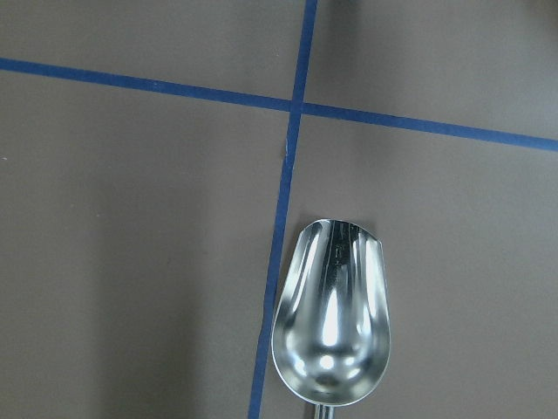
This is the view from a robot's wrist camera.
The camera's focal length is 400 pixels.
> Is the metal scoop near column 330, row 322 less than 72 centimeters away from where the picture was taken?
Yes
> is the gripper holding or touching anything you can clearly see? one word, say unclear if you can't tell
unclear
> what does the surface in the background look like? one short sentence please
it's a plain grey surface with blue lines crossing it.
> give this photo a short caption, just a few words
shiny metal scoop over a grey surface
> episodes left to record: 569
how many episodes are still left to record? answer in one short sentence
there are 569 episodes left to record.
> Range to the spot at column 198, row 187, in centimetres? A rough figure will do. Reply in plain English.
The spot at column 198, row 187 appears at a camera distance of 35 centimeters.
